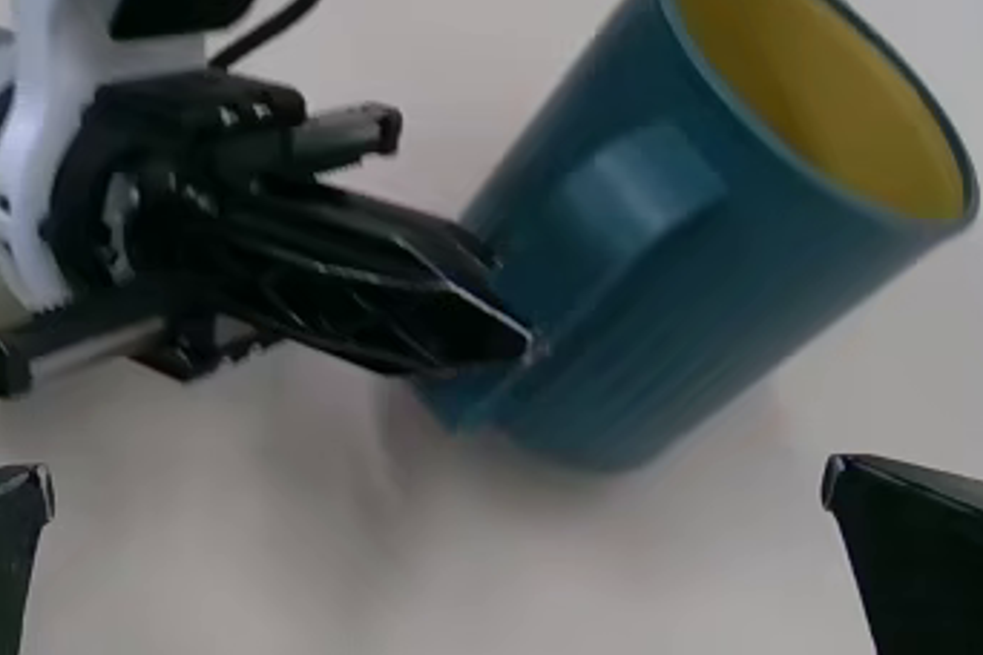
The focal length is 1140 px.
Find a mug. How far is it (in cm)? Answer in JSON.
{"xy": [740, 165], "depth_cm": 20.1}
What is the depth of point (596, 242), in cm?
21.5
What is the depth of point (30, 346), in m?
0.205
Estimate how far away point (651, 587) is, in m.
0.267
